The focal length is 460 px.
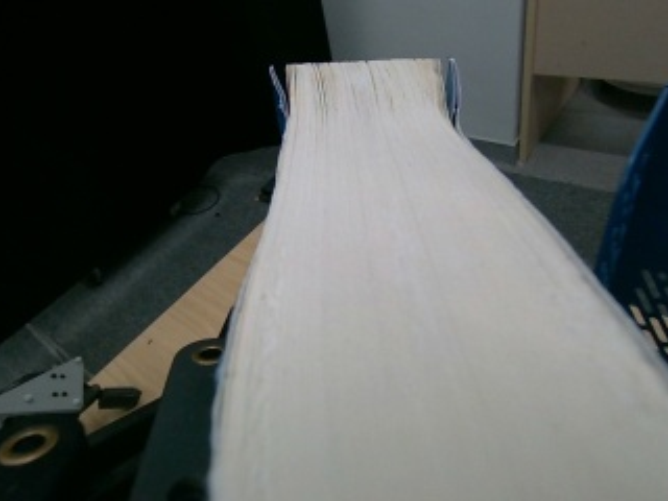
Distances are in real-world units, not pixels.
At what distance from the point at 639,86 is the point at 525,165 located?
21.20 inches

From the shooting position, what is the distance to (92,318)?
1.491 m

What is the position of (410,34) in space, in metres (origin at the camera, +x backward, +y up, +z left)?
(-1.496, 0.716, -0.252)

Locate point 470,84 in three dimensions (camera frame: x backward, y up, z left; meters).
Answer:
(-1.504, 0.551, -0.453)

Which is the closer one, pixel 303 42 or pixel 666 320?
pixel 666 320

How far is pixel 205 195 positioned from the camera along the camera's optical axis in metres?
1.888

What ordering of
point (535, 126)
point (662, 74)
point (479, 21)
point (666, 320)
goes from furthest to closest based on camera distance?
point (535, 126)
point (479, 21)
point (662, 74)
point (666, 320)

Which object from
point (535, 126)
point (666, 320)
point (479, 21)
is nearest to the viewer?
point (666, 320)

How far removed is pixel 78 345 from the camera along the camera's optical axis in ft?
4.642

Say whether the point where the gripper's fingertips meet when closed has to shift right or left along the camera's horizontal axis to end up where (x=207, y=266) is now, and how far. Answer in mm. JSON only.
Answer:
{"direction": "left", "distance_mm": 443}

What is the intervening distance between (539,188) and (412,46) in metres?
0.633

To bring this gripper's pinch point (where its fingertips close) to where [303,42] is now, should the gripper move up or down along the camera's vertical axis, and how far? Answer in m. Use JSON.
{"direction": "up", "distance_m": 0.686}

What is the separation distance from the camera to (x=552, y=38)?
1.280 metres

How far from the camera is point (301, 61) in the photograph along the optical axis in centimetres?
150.9

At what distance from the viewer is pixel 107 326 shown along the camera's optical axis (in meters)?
1.448

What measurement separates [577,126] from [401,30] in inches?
29.13

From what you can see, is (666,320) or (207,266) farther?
(207,266)

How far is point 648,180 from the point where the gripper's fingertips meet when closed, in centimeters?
24.7

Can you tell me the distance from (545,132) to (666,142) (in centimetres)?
158.7

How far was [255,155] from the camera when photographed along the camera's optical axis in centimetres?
202.6

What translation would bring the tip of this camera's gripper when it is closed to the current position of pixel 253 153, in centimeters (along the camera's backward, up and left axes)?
(-192.5, 44.4, 37.0)

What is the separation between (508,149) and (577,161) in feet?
0.734

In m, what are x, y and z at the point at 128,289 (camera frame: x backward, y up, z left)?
(-1.562, -0.134, 0.713)

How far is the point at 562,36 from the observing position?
126.0 cm

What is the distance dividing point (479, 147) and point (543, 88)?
10.81 inches

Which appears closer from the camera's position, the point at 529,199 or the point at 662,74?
the point at 662,74

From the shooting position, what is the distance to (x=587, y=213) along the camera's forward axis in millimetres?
1334
